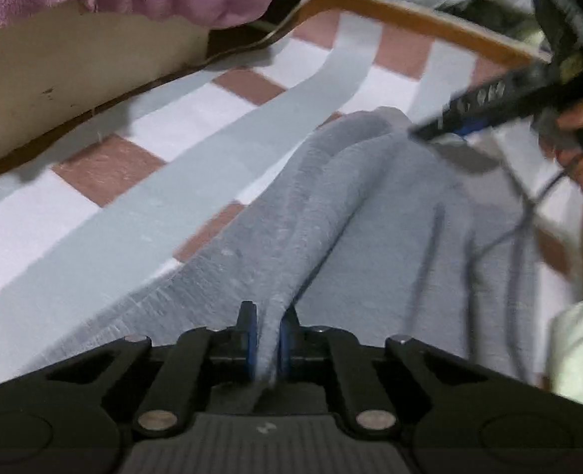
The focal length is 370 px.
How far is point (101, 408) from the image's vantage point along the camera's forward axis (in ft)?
0.19

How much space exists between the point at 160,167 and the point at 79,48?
0.14 metres

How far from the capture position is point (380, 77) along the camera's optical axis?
17.83 inches

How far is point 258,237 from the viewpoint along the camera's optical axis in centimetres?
18.2

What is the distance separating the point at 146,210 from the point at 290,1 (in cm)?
40.2

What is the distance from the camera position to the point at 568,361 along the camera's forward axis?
0.20 meters

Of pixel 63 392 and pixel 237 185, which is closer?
pixel 63 392

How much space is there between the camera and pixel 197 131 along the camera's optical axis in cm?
31.7

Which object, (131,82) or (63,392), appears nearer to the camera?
(63,392)

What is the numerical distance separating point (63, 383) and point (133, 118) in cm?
30.2

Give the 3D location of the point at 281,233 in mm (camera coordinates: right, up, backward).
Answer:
(-5, 2, -185)

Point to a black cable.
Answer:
(526, 218)

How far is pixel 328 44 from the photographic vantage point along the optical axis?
1.539 feet

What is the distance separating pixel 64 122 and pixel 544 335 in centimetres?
45.3

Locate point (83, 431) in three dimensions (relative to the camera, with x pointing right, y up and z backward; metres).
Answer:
(-0.036, -0.035, -0.052)

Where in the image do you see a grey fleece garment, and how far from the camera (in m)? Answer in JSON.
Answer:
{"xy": [364, 217], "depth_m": 0.218}

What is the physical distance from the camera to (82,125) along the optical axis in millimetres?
285

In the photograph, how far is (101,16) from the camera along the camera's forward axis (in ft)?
0.81

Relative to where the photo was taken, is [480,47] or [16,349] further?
[480,47]
